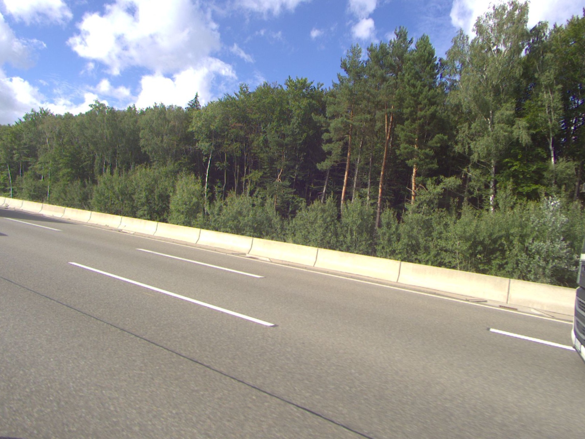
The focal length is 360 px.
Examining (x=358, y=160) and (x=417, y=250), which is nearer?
(x=417, y=250)

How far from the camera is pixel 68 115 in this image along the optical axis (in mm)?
70757

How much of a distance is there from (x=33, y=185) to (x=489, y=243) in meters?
75.6

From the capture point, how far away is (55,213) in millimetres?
27156

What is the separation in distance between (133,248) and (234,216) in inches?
981

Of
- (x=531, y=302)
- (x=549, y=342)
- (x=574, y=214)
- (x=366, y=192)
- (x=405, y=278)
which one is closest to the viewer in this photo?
(x=549, y=342)

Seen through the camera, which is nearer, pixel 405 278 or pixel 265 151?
pixel 405 278

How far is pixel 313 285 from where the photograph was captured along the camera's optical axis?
33.6ft

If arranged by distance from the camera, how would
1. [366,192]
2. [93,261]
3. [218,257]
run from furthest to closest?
[366,192] > [218,257] > [93,261]

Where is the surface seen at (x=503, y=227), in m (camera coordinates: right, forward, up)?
(14.82, 25.07, -0.56)

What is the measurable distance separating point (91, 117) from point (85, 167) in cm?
794

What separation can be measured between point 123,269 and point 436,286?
9851 millimetres

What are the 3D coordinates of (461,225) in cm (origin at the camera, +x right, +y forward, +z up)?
(1213, 2556, -44)

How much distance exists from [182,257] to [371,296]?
22.4 feet

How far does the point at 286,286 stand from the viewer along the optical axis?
9.56 metres

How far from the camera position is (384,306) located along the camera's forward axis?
832 centimetres

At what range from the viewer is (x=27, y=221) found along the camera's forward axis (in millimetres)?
19771

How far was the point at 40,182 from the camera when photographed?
68.2 meters

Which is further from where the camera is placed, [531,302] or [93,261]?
[531,302]

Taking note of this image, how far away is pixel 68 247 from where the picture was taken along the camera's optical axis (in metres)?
11.6

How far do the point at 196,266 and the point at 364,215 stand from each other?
22771 millimetres

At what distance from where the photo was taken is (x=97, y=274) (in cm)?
775

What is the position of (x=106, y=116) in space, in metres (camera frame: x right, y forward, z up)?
(-29.26, 57.81, 15.55)
